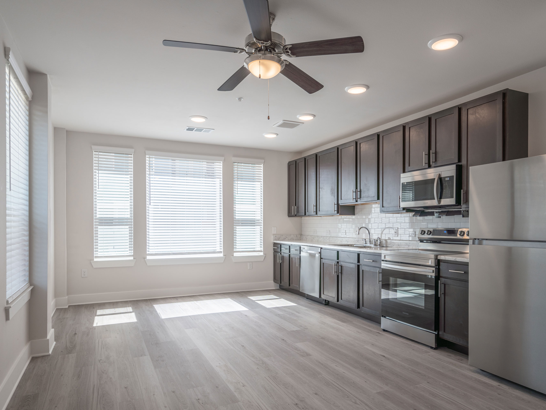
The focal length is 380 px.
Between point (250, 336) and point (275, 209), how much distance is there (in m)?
3.27

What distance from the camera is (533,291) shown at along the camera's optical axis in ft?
8.30

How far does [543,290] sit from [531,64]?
1836mm

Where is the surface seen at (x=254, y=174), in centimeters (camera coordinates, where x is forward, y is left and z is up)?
(675, 32, 54)

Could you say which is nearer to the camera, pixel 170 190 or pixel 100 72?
pixel 100 72

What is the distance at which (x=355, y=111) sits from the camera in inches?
173

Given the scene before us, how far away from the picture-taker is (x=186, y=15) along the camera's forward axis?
95.4 inches

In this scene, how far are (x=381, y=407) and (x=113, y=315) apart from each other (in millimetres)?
3657

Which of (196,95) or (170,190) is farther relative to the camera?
(170,190)

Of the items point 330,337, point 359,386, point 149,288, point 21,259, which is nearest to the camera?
point 359,386

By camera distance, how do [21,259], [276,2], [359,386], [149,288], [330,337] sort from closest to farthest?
[276,2] → [359,386] → [21,259] → [330,337] → [149,288]

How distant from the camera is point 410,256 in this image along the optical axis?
3686 mm

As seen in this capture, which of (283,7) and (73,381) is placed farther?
(73,381)

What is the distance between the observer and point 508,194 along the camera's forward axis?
2.71 meters

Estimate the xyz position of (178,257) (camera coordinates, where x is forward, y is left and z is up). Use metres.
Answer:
(6.08, 1.51, -0.84)

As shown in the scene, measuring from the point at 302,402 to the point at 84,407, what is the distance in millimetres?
1402

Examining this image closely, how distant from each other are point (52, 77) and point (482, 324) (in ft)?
13.9

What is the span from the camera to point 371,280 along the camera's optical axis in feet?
14.2

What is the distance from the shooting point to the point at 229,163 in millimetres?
6543

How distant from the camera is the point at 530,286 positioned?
100 inches

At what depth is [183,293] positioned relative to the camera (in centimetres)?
608

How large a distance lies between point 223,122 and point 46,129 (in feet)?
6.81

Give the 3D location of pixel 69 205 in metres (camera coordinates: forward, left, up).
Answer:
(5.50, 2.89, -0.01)
